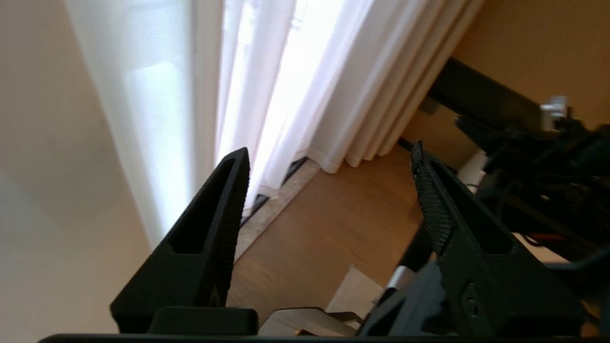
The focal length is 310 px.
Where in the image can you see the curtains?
[296,72]

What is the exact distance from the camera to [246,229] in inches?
54.73

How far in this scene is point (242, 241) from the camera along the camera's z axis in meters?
1.350
